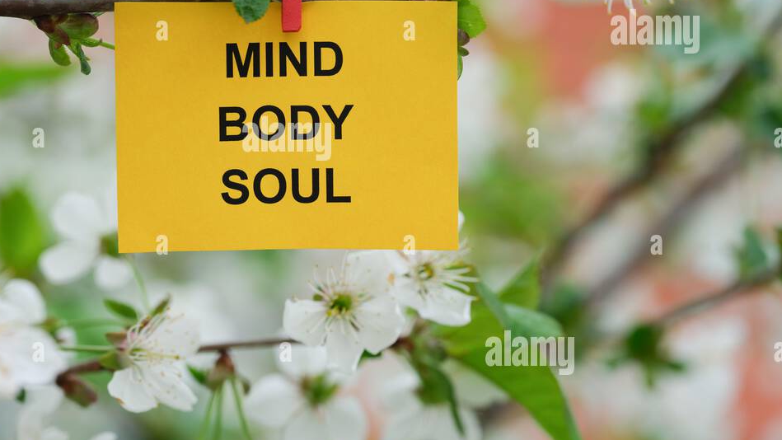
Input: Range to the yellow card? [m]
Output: Approx. 0.335 m.
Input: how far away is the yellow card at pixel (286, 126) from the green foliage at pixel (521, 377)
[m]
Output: Approx. 0.091 m.
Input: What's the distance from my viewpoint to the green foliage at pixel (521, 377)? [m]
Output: Approx. 0.356 m.
